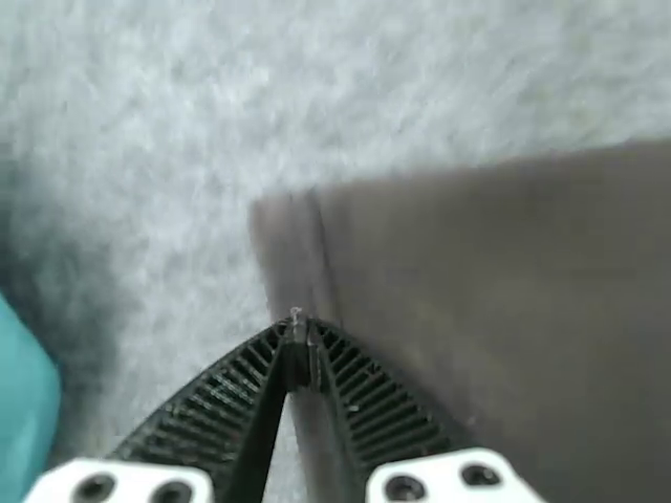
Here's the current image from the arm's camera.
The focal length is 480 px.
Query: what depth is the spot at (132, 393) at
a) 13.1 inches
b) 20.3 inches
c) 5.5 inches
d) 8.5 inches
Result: c
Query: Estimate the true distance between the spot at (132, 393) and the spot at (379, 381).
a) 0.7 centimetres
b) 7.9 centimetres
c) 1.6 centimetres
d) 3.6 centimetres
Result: b
